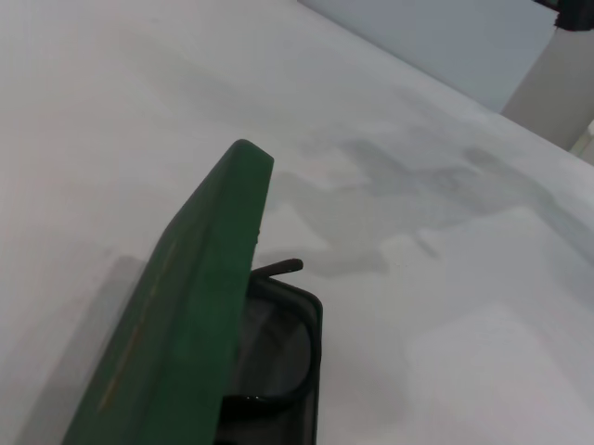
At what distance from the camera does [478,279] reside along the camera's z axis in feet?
1.198

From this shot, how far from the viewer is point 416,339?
0.291m

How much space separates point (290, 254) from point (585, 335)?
0.204 meters

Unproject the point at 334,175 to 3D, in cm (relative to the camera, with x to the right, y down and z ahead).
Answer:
(3.1, -3.5, 39.8)

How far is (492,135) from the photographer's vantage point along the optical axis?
616mm

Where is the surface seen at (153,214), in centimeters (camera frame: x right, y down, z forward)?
(-6.9, -0.5, 28.6)

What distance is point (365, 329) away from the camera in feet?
0.924

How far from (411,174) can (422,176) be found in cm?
1.2

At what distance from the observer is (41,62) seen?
1.161 ft

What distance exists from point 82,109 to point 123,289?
0.466 ft

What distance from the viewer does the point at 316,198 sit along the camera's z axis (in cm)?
36.3

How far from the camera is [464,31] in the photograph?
658mm

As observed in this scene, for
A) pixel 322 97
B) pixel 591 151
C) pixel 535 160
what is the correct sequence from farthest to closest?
pixel 591 151, pixel 535 160, pixel 322 97

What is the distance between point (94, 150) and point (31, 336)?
13.0 centimetres

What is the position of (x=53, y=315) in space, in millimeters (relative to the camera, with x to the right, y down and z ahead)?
(-90, 35, 217)

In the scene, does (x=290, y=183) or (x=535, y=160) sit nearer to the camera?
(x=290, y=183)

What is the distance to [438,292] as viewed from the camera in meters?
0.335

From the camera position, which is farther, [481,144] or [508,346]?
[481,144]

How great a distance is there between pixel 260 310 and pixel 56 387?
0.091 m

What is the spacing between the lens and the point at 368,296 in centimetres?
30.4

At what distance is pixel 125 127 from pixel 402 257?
18.4 cm

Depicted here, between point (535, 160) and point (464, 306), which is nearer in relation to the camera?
point (464, 306)

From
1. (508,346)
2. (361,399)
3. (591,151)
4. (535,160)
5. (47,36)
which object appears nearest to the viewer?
(361,399)
